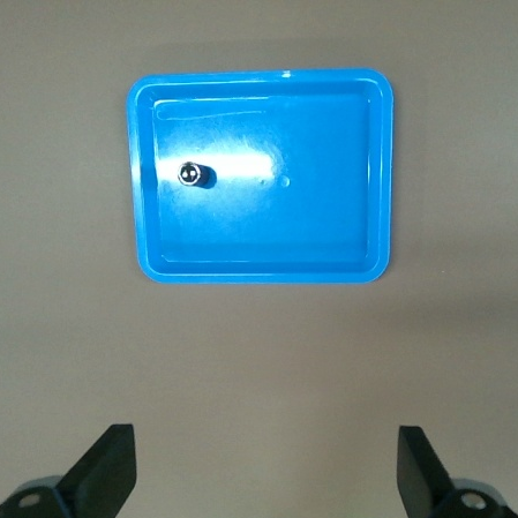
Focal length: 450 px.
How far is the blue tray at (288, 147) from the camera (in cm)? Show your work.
Actual span: about 33.2 cm
Edge pixels: (133, 175), (390, 175)
Span in pixels = 390 - 133 = 257 px
Distance from the camera = focal length * actual span / span in pixels = 450 * 33.2 / 257 = 58.1 cm
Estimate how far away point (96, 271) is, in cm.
63.5
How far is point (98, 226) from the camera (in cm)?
62.2
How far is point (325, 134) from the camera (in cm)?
57.9
